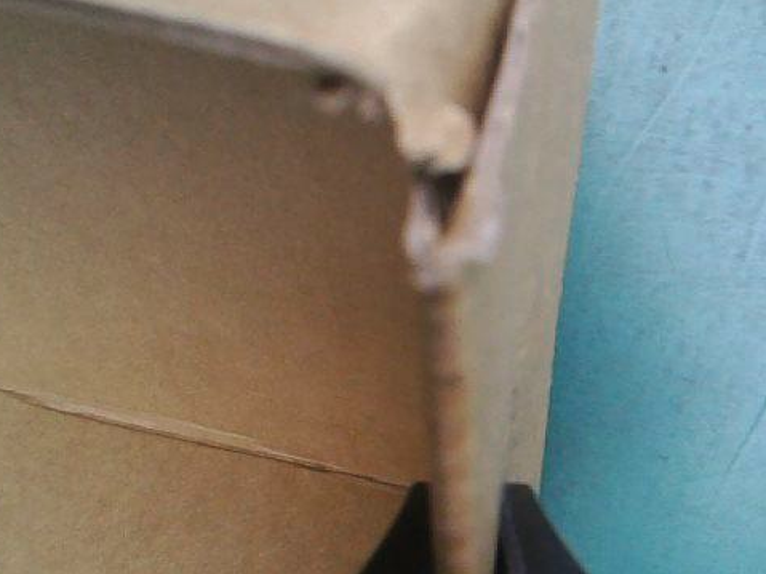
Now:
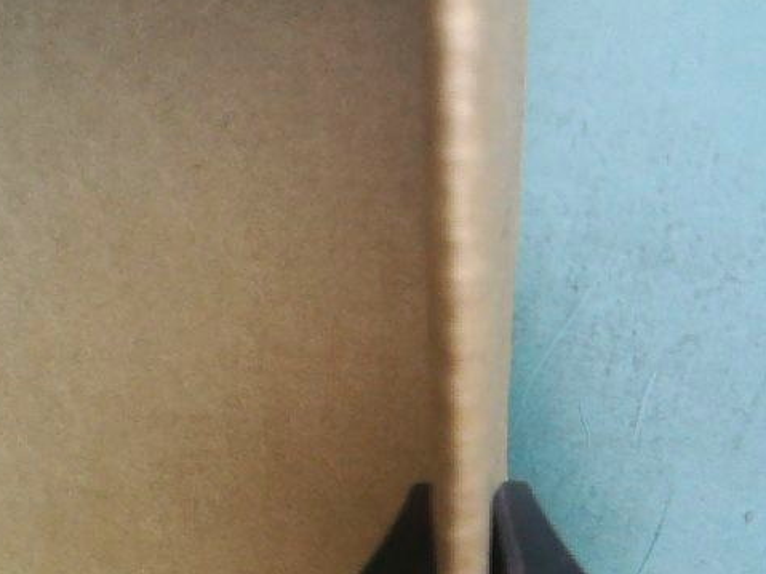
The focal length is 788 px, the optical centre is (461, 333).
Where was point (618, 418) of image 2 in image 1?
[721, 248]
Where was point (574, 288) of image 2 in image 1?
[661, 67]
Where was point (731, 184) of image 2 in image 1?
out of view
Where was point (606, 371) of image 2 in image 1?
[706, 185]
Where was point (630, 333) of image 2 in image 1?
[742, 128]
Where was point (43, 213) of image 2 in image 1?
out of view
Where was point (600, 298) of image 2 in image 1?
[699, 79]
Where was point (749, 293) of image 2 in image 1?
out of view
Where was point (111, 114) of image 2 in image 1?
out of view
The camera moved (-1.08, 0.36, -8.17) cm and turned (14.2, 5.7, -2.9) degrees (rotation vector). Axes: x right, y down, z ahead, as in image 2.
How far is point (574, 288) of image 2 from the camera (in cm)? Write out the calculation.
In image 1: (661, 67)
Lens distortion: small
Corrected for the turn = (661, 67) rotated by (-14.2, -5.7, 2.9) degrees = (579, 282)
Disparity in y = 282 - 288 = -6 px, too small to triangulate
Estimated depth ~ 34.3 cm
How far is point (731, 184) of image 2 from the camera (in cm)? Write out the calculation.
In image 1: out of view, so can't triangulate
Estimated depth ~ 34.2 cm
